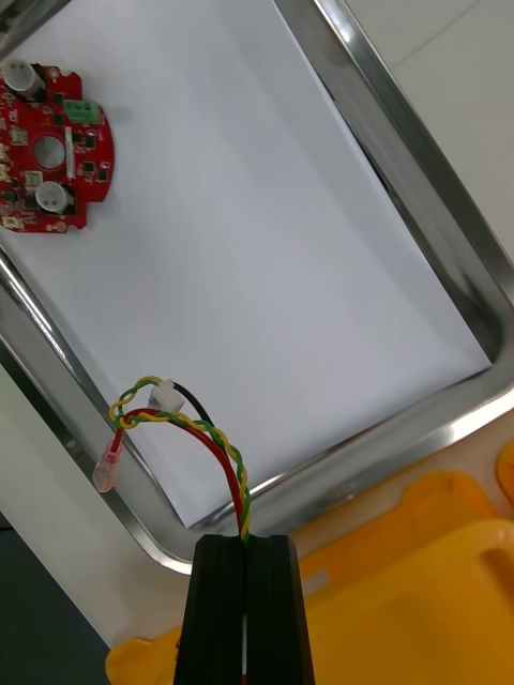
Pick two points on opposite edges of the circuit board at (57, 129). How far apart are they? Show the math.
True span: about 9.0 cm
Edges: (57, 67), (57, 232)
Span in pixels = 232 - 67 = 165 px
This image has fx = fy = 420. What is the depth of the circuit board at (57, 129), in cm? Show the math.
Depth = focal length * true span / span in pixels = 420 * 9.0 / 165 = 22.9 cm
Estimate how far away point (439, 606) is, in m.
0.273
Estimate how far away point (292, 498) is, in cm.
25.0
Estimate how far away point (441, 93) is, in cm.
22.2
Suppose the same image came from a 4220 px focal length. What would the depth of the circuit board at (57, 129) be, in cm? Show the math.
Depth = focal length * true span / span in pixels = 4220 * 9.0 / 165 = 230.2 cm
